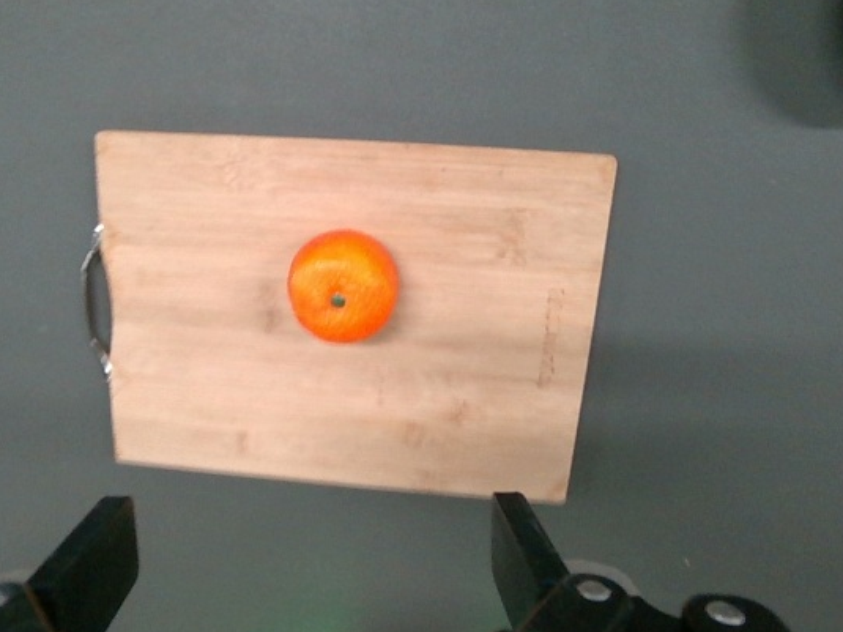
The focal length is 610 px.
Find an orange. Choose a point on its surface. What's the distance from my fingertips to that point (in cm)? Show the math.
Where the fingertips would meet: at (316, 533), depth ≈ 16.4 cm
Orange: at (344, 276), depth ≈ 34.8 cm
Forward = object depth - fingertip depth = 34.8 - 16.4 = 18.4 cm
Right of the fingertips ≈ 0.5 cm
Down from the fingertips ≈ -7.7 cm
Distance = sqrt(forward^2 + right^2 + down^2) = sqrt(18.4^2 + 0.5^2 + (-7.7)^2) = 20.0 cm
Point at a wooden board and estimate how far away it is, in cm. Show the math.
Position in the image: (460, 399)
Opposite edges: (111, 297), (591, 329)
Size in the image = sqrt((591 - 111)^2 + (329 - 297)^2) = 481 px
Actual size ≈ 32.6 cm
Distance from the camera = focal length * actual size / size in the image = 610 * 32.6 / 481 = 41.3 cm
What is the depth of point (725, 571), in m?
0.444
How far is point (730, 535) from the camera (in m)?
0.436
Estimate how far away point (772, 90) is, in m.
0.364
